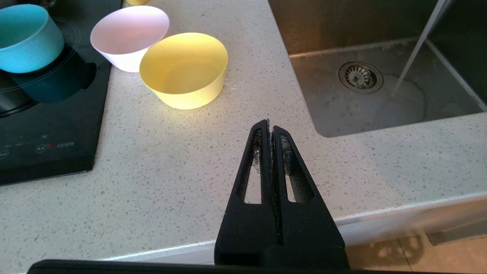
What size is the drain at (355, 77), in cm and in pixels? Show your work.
True span ≈ 11.4 cm
Edges: (339, 77), (382, 77)
Span in the image = 382 - 339 = 43 px
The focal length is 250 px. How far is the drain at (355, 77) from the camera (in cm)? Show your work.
Depth = focal length · true span / span in the image = 250 · 11.4 / 43 = 66.3 cm
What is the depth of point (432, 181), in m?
0.280
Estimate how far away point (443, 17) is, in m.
0.657
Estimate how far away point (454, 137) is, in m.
0.309
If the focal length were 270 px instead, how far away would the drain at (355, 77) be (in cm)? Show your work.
Depth = focal length · true span / span in the image = 270 · 11.4 / 43 = 71.6 cm
